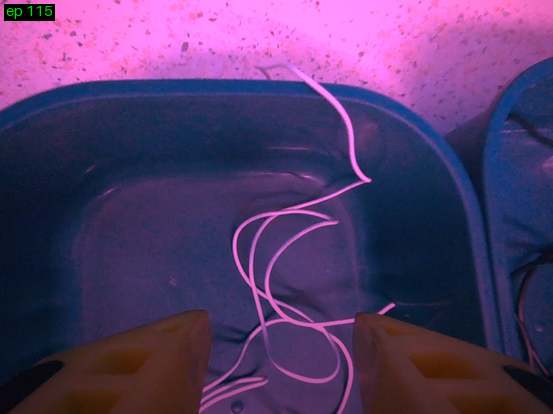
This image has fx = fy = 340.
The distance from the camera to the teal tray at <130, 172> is 14.1 cm.
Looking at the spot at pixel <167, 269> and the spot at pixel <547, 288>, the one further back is the spot at pixel <547, 288>.
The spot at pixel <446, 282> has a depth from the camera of 12.2 cm.
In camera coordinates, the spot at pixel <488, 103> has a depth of 20.1 cm.
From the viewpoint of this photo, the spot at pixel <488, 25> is 20.7 cm away.
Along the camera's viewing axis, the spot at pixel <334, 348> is 15.8 cm out.
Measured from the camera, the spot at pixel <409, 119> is 11.2 cm away.
